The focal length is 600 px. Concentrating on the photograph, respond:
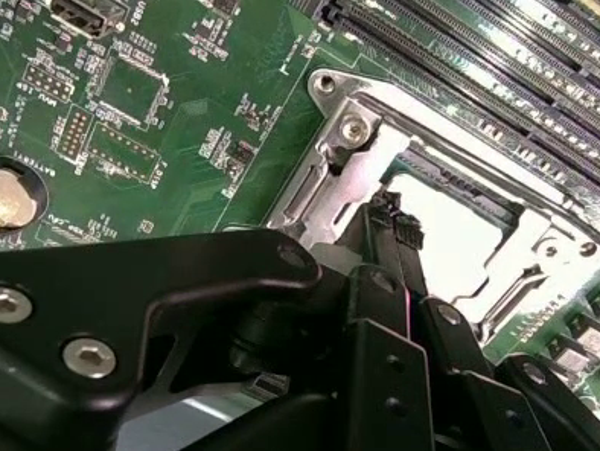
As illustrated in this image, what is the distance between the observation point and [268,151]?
0.18 metres

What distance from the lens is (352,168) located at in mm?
168

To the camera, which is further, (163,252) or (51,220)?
(51,220)

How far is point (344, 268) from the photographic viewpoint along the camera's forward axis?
0.13 metres

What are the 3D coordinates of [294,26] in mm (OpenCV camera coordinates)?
(-1, -51, 161)

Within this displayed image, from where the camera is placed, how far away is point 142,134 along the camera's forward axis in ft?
0.59

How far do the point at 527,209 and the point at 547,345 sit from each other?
0.185 feet

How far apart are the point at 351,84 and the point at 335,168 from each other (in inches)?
0.92

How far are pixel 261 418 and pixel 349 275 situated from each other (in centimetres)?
4.8

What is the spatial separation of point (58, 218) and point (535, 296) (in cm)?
15.3

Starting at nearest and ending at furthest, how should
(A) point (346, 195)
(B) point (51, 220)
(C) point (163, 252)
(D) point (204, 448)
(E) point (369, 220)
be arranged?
(D) point (204, 448), (C) point (163, 252), (E) point (369, 220), (A) point (346, 195), (B) point (51, 220)

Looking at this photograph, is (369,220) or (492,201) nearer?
(369,220)

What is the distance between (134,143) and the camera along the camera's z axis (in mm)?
180

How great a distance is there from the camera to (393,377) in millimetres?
87

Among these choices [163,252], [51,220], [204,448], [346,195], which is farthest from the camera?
[51,220]

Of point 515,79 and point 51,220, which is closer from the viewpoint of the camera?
point 515,79

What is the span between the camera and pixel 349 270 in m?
0.13

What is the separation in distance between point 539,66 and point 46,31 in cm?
13.0

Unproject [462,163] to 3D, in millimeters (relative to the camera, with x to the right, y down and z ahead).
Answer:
(46, -17, 170)

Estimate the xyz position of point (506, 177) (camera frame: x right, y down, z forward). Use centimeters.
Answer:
(6.0, -1.4, 17.3)

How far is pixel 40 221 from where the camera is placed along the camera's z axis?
196 millimetres

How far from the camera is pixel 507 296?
0.607ft

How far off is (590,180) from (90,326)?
143 millimetres
